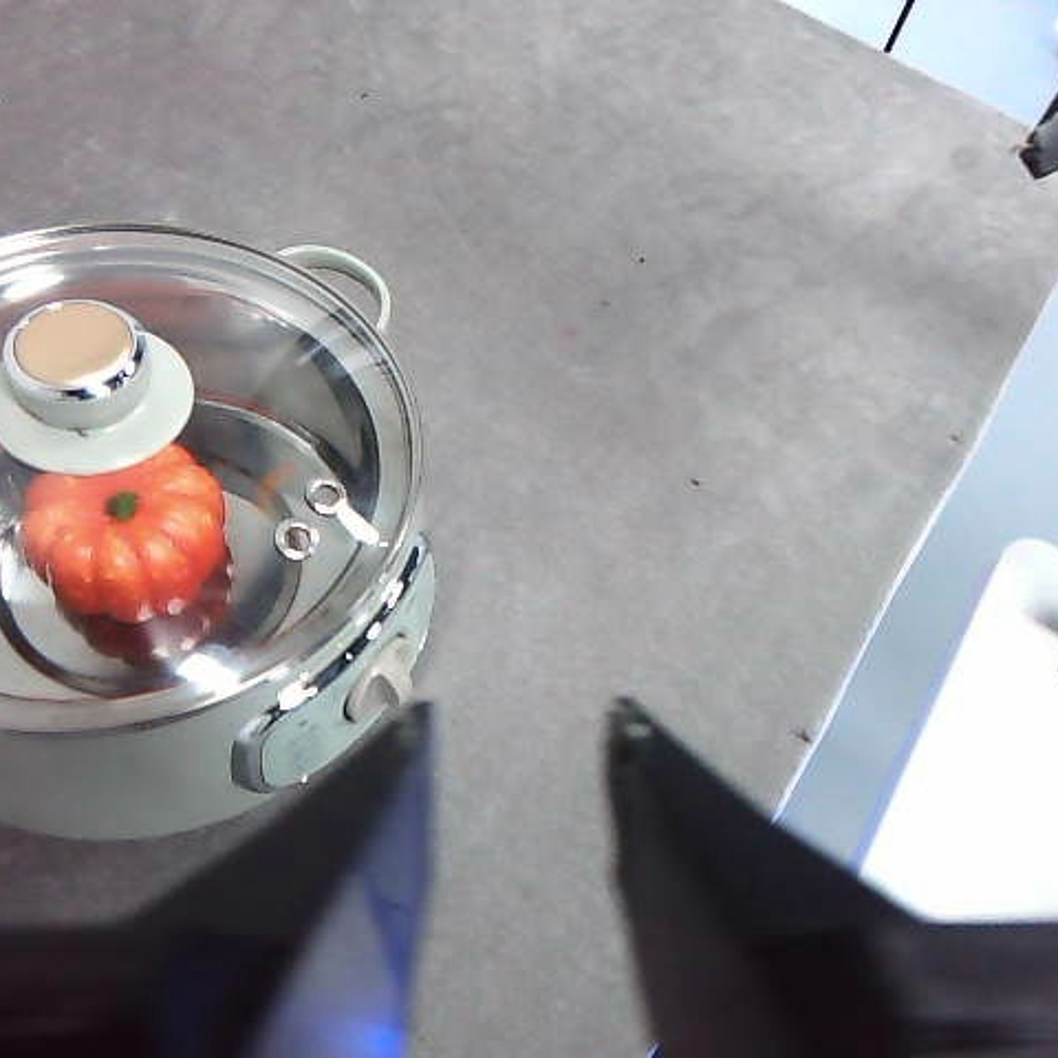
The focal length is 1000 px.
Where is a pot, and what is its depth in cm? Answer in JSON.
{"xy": [109, 728], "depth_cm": 33.6}
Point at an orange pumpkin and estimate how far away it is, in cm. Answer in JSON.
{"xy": [124, 534], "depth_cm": 41.3}
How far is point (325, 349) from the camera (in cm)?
45.5
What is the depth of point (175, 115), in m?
0.708
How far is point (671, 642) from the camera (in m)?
0.535
